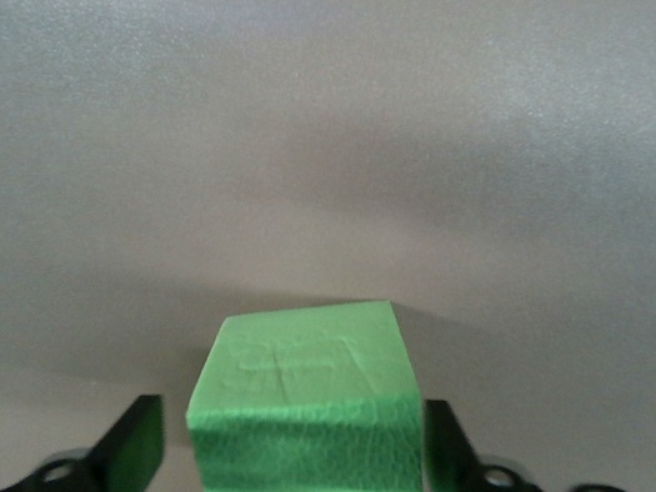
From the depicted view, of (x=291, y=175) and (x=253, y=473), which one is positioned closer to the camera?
(x=253, y=473)

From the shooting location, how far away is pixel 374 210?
6.57 inches

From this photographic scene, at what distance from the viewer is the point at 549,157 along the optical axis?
0.163 metres

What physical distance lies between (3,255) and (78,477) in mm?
100

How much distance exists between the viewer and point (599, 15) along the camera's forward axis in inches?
5.89

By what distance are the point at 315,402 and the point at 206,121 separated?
0.310 ft

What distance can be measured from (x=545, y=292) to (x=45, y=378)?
191mm

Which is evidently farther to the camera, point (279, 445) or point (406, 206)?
point (406, 206)

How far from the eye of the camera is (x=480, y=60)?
0.502 ft

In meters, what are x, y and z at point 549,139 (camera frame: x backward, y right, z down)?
(-0.161, 0.074, -0.036)

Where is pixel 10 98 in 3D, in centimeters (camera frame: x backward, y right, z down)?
(-15.4, -10.2, -4.8)

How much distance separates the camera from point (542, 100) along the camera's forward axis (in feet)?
0.515

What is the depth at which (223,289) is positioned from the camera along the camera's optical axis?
0.175m

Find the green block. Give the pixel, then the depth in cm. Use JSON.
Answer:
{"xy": [309, 427], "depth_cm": 12.3}

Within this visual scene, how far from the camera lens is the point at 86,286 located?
0.569 ft

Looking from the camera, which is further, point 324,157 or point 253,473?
point 324,157

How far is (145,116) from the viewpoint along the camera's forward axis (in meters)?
0.156

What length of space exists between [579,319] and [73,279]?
18.6 cm
